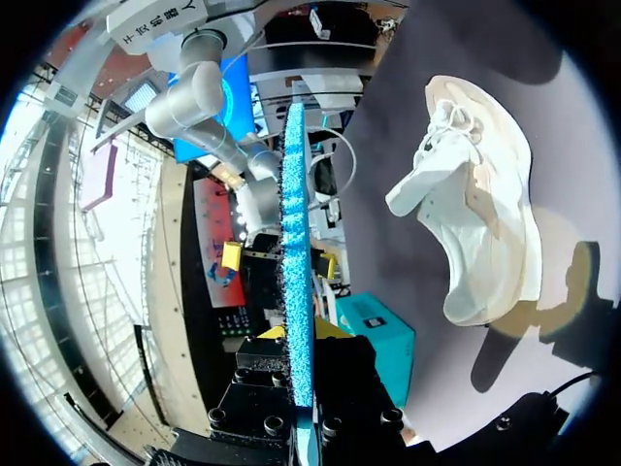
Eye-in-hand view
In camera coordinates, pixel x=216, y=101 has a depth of 0.34 m.
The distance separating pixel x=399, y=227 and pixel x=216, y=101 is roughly 0.51 m.
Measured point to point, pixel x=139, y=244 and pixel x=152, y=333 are 2.54 m apart.
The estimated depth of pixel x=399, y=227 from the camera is 0.46 m.
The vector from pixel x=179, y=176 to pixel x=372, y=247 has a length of 6.69 m.
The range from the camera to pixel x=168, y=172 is 4.95 m.
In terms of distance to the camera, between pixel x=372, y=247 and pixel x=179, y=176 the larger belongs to pixel x=179, y=176.
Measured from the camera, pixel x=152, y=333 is 4.09 m away.
